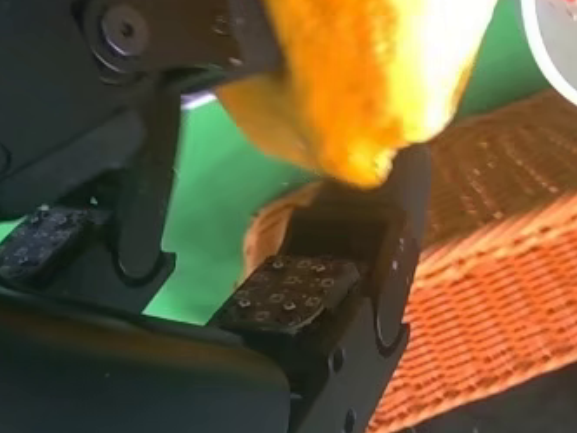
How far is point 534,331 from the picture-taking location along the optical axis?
0.416 m

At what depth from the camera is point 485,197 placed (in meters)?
0.284

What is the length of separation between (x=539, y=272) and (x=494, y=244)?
0.597ft

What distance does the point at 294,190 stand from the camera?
34.7cm

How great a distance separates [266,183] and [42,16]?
262mm

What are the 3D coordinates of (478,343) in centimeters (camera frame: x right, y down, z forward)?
(11.9, 7.9, 42.0)

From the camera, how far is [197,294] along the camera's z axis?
39.8cm

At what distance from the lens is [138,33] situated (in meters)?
0.080

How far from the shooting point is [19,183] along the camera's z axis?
2.94 inches

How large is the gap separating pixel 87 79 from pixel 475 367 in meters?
0.381

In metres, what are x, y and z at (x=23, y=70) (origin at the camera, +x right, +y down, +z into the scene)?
(-0.029, -0.016, 0.073)

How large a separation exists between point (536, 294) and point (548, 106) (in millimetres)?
144

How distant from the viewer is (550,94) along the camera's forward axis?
1.085 feet

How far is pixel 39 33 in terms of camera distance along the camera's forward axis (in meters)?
0.074

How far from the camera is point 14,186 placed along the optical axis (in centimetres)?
7.5

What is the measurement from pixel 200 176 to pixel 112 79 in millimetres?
241

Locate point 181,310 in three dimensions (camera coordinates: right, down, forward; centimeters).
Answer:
(-6.4, 5.6, 40.6)
